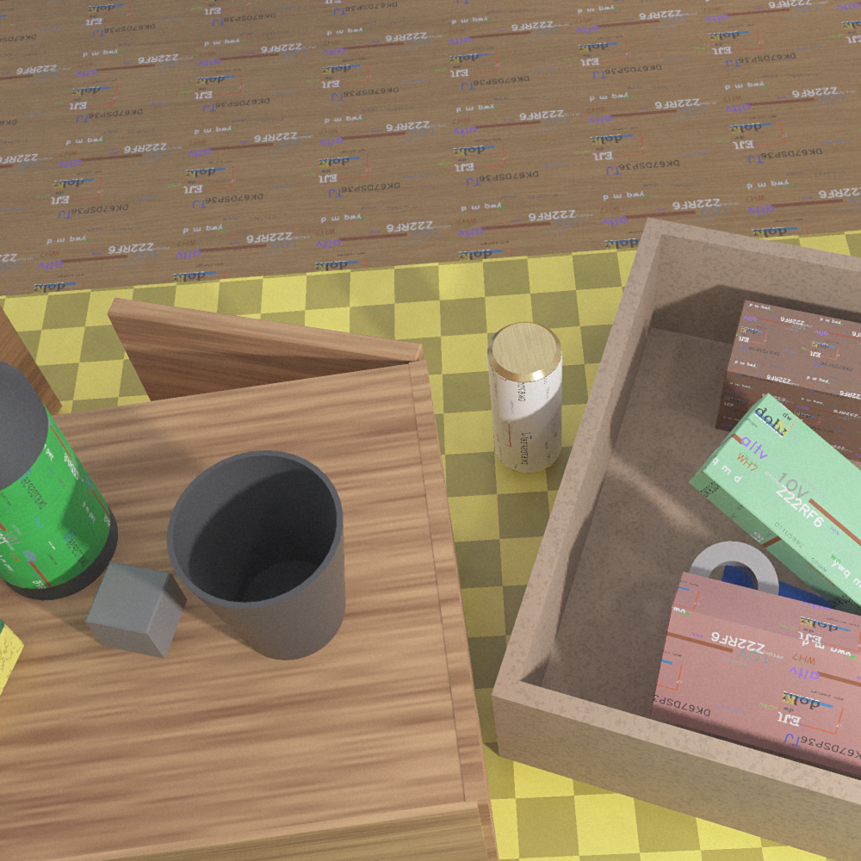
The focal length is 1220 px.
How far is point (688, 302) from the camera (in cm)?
98.3
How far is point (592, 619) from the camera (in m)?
0.888
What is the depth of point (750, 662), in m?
0.739
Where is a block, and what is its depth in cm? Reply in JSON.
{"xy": [136, 610], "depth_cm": 62.8}
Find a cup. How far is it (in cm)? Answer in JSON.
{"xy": [264, 550], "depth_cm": 65.8}
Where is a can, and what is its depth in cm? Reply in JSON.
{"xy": [526, 395], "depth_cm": 86.6}
